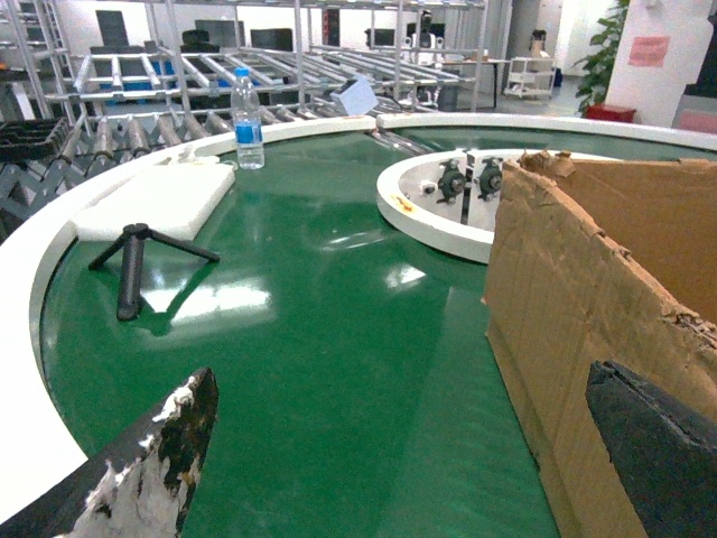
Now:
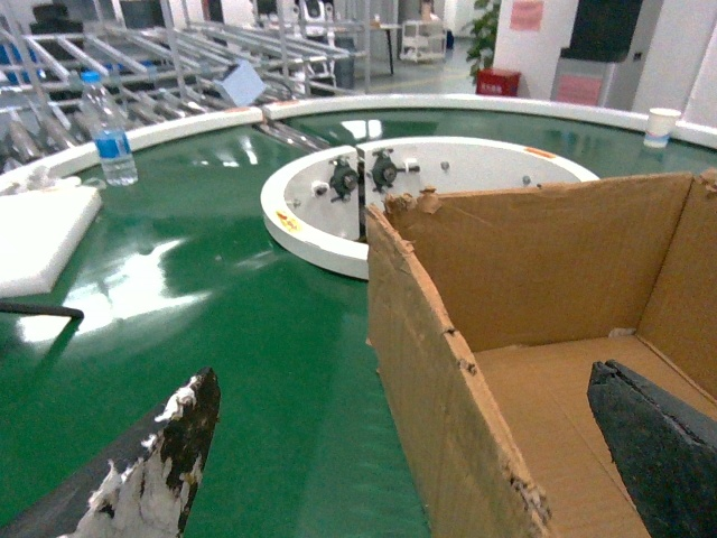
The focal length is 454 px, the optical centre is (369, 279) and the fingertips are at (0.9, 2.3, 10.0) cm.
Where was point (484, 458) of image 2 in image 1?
[640, 324]
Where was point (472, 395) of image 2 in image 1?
[629, 270]
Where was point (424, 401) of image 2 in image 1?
[555, 323]
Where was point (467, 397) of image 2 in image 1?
[624, 274]
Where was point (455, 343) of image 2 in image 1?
[608, 241]
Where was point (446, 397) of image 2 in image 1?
[590, 296]
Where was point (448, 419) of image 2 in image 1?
[590, 319]
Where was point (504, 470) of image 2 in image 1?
[668, 315]
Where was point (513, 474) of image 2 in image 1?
[680, 314]
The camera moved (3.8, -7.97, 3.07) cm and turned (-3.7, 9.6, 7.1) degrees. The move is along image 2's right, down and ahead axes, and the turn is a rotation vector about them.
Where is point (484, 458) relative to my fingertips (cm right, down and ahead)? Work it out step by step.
In image 1: (640, 324)
Lens distortion: small
Without the rotation = (640, 324) rotated by (3.7, -9.6, -7.1) degrees = (547, 266)
Shift in y = 266 - 458 = -192 px
Pixels from centre = 266 - 279 = -13 px
Depth = (focal length * move down - pixels from centre * move ahead) / shift = (454 * (-7.97) - (-13) * 3.07) / (-192) = (-3618.38 - (-39.91)) / (-192) = -3578.47 / (-192) = 18.6 cm
Right of the camera = (x - centre x) * depth / focal length = (484 - 369) * 18.6 / 454 = 4.7 cm
Down from the camera = (y - centre y) * depth / focal length = (458 - 279) * 18.6 / 454 = 7.3 cm
Offset = (right, down, depth) - fingertips = (4.7, 7.3, 18.6) - (0.9, 2.3, 10.0) = (3.8, 5.0, 8.6) cm
Would the fingertips close on that exact spot? no
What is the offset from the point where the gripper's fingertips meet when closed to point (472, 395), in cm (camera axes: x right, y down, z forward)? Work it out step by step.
In image 1: (629, 270)
Lens distortion: small
Without the rotation = (629, 270) rotated by (3.7, -9.6, -7.1) degrees = (533, 217)
Shift in y = 217 - 395 = -178 px
Pixels from centre = 217 - 279 = -62 px
Depth = (focal length * move down - pixels from centre * move ahead) / shift = (454 * (-7.97) - (-62) * 3.07) / (-178) = (-3618.38 - (-190.34)) / (-178) = -3428.04 / (-178) = 19.3 cm
Right of the camera = (x - centre x) * depth / focal length = (472 - 369) * 19.3 / 454 = 4.4 cm
Down from the camera = (y - centre y) * depth / focal length = (395 - 279) * 19.3 / 454 = 4.9 cm
Offset = (right, down, depth) - fingertips = (4.4, 4.9, 19.3) - (0.9, 2.3, 10.0) = (3.5, 2.6, 9.3) cm
Would the fingertips close on that exact spot? no
